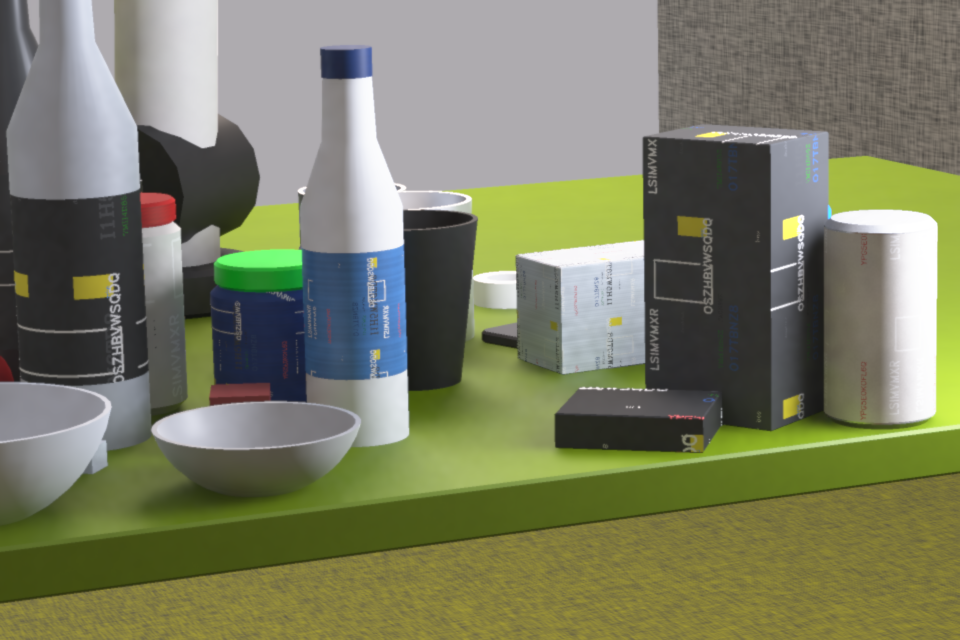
At what distance from the camera does the box seen at (737, 268) appear? Measure in m. Reply in plain English.
The camera's distance to the box seen at (737, 268) comes out to 1.58 m.

depth from camera for the bowl seen at (257, 432)
Measure in m. Reply in plain English.
From the lens, the bowl seen at (257, 432) is about 1.54 m away.

The bowl seen at (257, 432) is how far from the can seen at (880, 318)? Measure in m. Reply in plain English.
In the real scene, the can seen at (880, 318) and the bowl seen at (257, 432) are separated by 0.37 m, point to point.

Depth of the spot at (713, 222) from the viewer? Measure in m. Reply in plain English.
The estimated depth of the spot at (713, 222) from the camera is 1.59 m.

How far away from the viewer does the bottle seen at (354, 260) sit? Measure in m. Reply in plain English.
The camera's distance to the bottle seen at (354, 260) comes out to 1.56 m.

closer one? the spot at (605, 363) / the spot at (885, 620)
Reply in plain English.
Between the spot at (605, 363) and the spot at (885, 620), the one closer to the camera is the spot at (605, 363).

